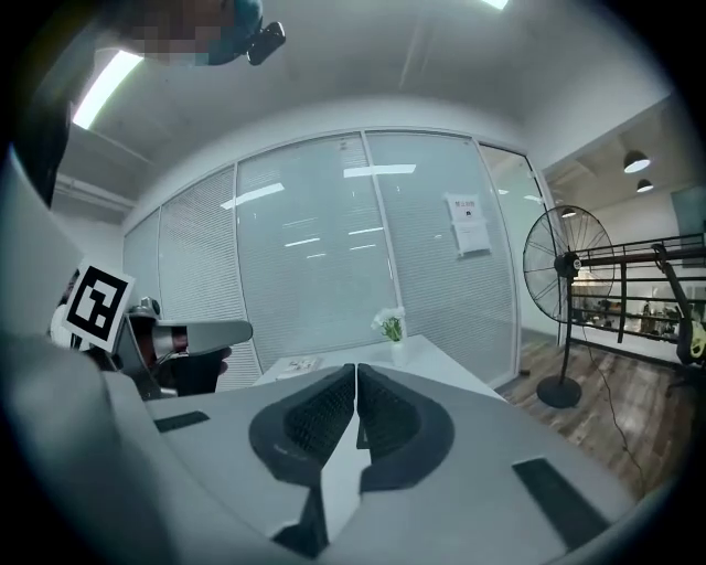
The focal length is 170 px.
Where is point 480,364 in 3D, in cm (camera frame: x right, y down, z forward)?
(103.0, 67.4, 109.9)

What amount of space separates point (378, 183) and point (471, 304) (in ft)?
3.677

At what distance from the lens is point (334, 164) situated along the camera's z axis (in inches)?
42.84

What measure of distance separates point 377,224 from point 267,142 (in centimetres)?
121.3

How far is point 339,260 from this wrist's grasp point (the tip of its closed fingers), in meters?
1.004

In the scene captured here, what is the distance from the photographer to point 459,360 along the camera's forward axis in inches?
43.03

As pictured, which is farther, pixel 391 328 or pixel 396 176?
pixel 396 176

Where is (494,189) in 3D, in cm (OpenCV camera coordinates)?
(123.1, -82.6, 109.7)

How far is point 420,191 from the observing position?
3.593 ft

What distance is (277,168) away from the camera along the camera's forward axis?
108.1 cm

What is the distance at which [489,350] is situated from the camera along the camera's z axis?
1.100 meters

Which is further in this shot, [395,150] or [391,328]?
[395,150]

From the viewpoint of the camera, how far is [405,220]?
3.587ft

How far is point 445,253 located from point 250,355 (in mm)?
1605

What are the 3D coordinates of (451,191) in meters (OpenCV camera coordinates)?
(0.753, -0.714, 1.098)

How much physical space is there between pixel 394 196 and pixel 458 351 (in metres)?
1.239

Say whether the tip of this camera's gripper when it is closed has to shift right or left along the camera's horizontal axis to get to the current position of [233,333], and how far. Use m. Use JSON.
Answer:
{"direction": "left", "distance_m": 0.126}

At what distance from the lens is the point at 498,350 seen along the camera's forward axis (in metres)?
1.101

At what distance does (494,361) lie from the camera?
110.1 centimetres

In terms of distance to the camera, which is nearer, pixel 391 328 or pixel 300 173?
pixel 391 328

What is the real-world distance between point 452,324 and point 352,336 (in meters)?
0.731

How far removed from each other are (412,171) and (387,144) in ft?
1.042

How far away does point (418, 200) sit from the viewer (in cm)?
109.5

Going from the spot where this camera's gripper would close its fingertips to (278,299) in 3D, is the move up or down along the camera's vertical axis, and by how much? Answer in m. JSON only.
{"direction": "down", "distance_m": 0.062}

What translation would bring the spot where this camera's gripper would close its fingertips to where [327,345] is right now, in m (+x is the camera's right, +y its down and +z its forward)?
(-0.184, 0.376, 0.975)
